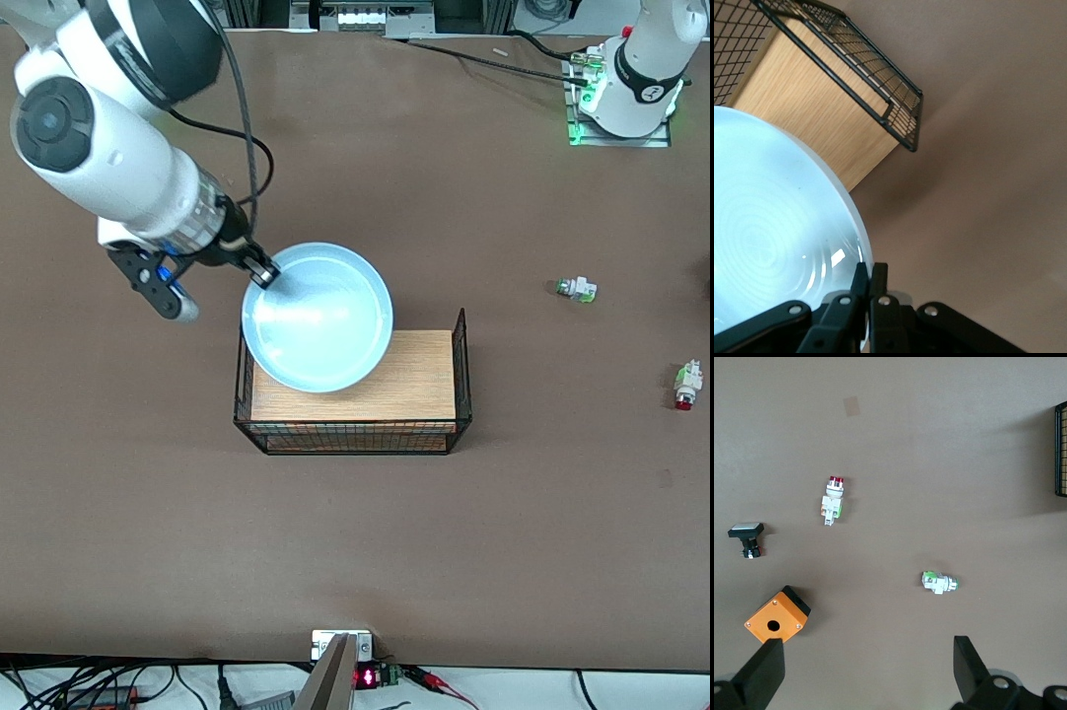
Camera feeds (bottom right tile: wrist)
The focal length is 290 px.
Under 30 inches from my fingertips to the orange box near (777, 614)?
yes
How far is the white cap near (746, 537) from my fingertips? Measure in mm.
403 millimeters
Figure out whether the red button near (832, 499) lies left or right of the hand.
left
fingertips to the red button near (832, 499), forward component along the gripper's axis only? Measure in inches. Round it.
13 inches
